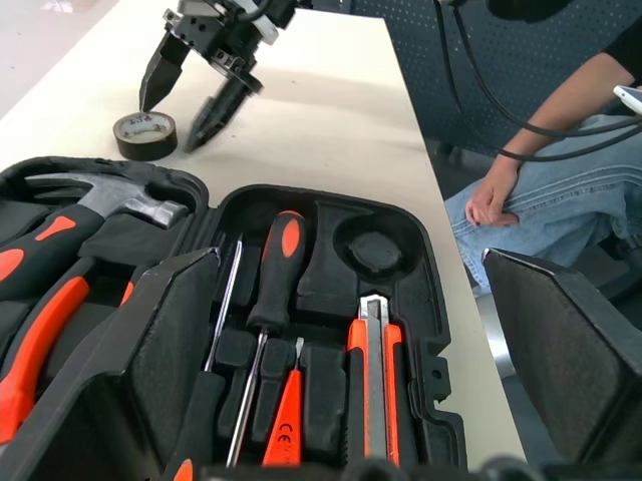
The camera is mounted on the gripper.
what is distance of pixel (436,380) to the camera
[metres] approximately 0.193 metres
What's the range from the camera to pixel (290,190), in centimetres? approximately 27.7 centimetres
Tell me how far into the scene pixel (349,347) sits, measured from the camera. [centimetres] approximately 21.0 centimetres
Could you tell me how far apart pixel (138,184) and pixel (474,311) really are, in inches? approximately 9.5 inches
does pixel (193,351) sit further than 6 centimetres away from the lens yes
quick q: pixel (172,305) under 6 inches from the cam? yes
